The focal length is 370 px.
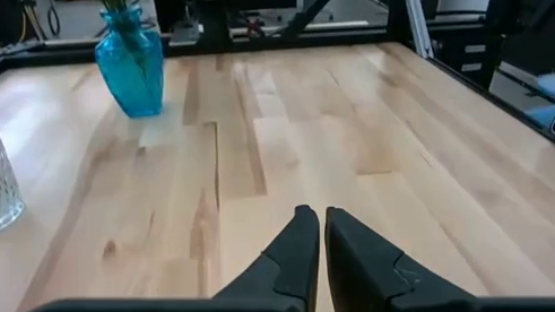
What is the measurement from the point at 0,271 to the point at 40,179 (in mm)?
121

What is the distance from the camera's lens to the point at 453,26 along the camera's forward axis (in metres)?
0.744

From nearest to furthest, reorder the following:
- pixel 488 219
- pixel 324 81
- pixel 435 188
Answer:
pixel 488 219 → pixel 435 188 → pixel 324 81

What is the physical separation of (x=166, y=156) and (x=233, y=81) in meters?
0.216

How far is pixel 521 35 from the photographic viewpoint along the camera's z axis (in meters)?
0.766

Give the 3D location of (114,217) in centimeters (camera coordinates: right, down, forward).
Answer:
(-13.9, 5.3, 31.6)

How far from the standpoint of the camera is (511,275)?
0.250 m

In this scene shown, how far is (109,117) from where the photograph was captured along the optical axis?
1.576ft

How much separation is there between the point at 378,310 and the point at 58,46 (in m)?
0.805

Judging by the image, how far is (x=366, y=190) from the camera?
33.5 centimetres

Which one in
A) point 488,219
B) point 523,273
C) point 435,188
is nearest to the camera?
point 523,273

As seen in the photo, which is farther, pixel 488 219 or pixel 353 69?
pixel 353 69

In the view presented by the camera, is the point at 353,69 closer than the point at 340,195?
No

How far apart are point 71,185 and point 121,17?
19.9cm

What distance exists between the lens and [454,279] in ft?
0.817

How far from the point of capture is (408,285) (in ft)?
0.199

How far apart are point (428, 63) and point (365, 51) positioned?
120mm

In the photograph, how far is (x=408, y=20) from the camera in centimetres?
69.5

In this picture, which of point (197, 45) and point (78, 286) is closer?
point (78, 286)

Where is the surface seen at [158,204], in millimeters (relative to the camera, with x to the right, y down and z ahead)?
(-106, 43, 330)

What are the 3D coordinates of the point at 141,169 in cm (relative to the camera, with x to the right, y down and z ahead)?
(-13.8, 1.3, 37.7)

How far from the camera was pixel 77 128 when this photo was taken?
0.459 metres

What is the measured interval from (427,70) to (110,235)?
0.518 meters
